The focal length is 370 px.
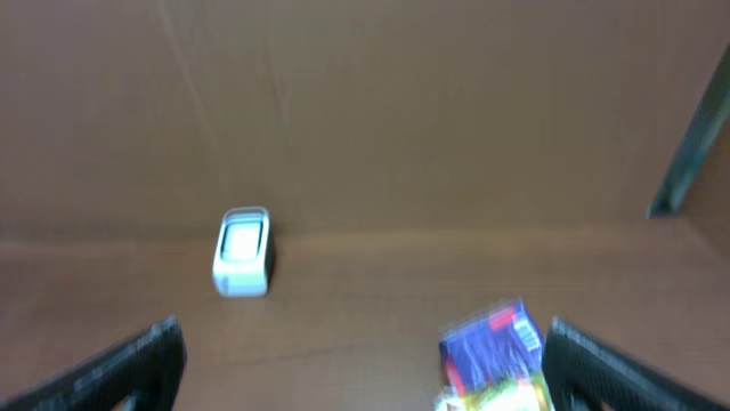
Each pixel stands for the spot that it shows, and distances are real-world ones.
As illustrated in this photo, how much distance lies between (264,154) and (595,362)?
2.170 ft

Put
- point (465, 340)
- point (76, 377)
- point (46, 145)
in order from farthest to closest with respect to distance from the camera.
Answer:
point (46, 145), point (465, 340), point (76, 377)

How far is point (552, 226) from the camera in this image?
2.325 feet

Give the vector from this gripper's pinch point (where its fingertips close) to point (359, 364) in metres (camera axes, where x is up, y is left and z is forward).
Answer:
(-0.192, 0.002, 0.427)

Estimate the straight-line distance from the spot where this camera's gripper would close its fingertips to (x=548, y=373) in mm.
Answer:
48

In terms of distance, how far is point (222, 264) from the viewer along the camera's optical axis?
628 mm

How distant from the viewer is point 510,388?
39.2 centimetres

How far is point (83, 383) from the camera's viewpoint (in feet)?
0.21

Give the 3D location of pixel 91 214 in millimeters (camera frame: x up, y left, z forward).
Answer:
(-22, 588, 799)

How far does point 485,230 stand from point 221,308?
505 mm

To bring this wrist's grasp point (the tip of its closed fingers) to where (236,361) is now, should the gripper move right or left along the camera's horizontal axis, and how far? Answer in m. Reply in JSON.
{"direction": "left", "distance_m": 0.185}

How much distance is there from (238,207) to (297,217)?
121 millimetres

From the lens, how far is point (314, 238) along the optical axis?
29.66 inches

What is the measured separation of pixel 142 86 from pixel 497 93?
23.19 inches

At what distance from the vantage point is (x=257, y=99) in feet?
2.04

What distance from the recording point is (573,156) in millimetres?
641

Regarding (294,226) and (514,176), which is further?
(294,226)

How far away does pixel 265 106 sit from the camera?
62.7cm

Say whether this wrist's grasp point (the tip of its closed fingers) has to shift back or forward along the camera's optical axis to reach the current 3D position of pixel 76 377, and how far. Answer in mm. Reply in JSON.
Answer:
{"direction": "back", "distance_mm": 31}

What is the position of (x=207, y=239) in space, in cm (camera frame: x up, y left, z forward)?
(-7.5, 32.9, 78.6)

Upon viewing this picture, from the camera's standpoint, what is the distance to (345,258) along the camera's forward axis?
69.5cm

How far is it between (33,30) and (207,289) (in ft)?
1.63

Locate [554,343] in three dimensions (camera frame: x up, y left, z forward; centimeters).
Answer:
(-3.4, -4.7, 8.9)

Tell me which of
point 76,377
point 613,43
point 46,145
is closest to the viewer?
point 76,377

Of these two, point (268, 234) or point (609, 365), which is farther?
point (268, 234)

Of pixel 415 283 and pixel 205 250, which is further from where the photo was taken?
pixel 205 250

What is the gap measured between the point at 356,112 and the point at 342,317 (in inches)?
13.26
